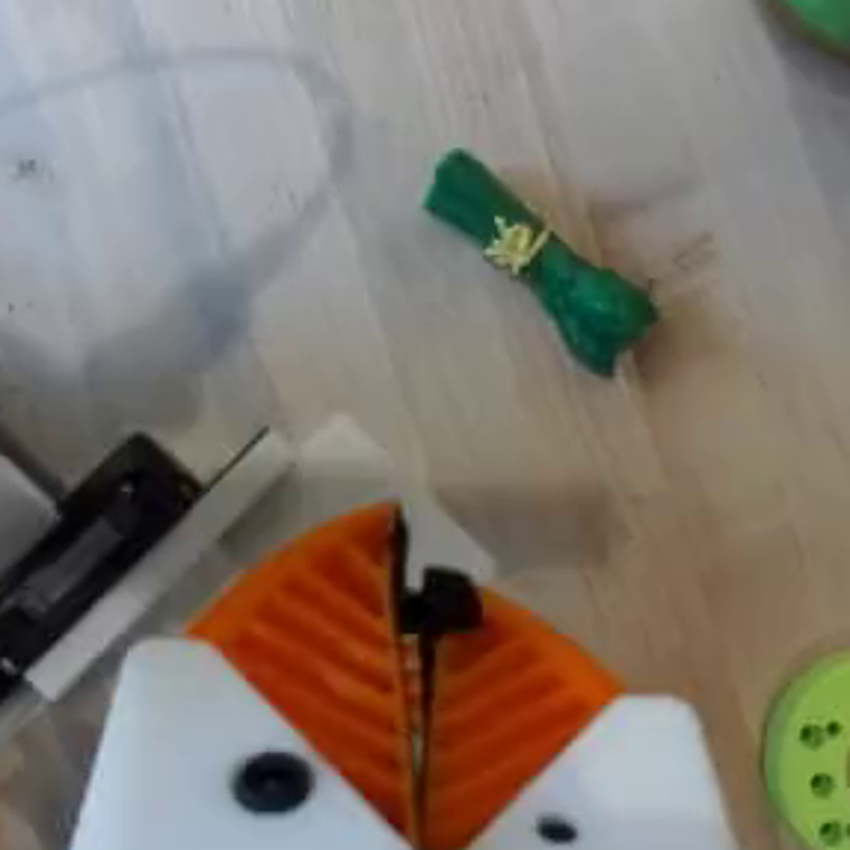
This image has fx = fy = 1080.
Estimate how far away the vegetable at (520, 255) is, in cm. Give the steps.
Actual span ≈ 9.6 cm
Edge pixels: (430, 184), (635, 345)
Span in pixels = √((635 − 430)² + (345 − 184)²) = 261 px
Depth = focal length × actual span ÷ span in pixels = 1080 × 9.6 ÷ 261 = 39.7 cm
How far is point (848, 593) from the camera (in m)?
0.434
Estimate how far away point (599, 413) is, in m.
0.425
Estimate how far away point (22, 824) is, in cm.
40.8
